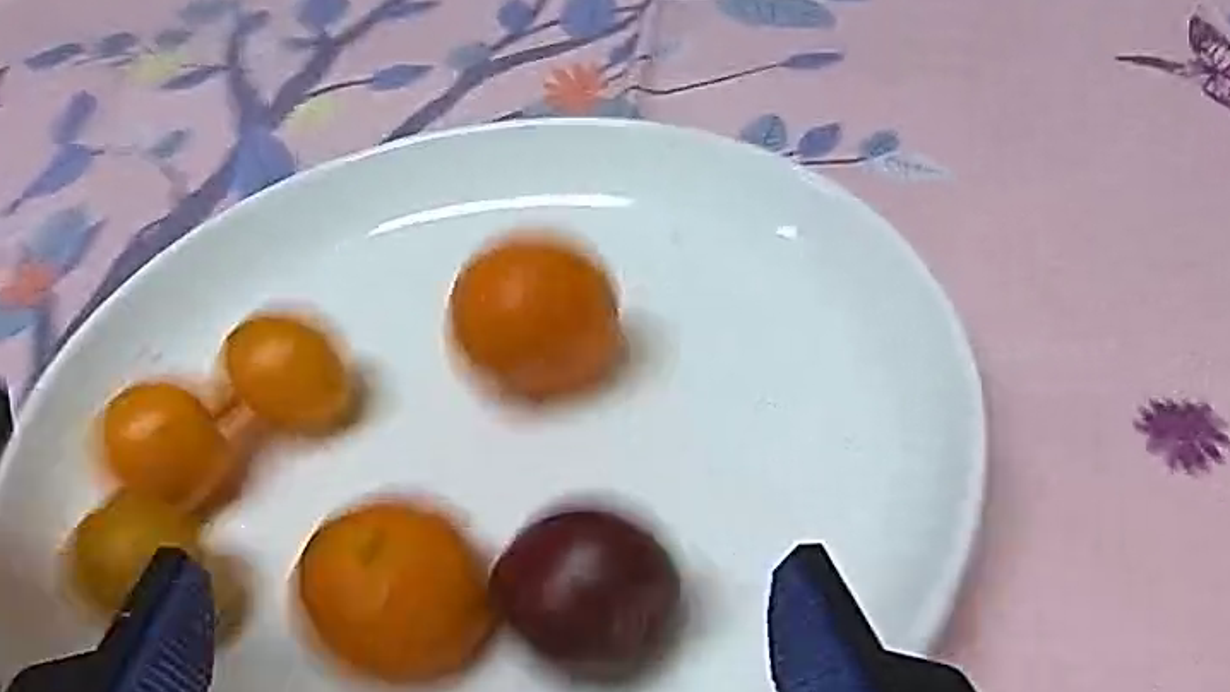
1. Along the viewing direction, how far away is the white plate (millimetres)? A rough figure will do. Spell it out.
two hundred fifty-one millimetres
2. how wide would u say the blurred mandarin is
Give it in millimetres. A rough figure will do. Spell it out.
forty-one millimetres
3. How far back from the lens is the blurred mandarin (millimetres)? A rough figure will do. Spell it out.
two hundred eleven millimetres
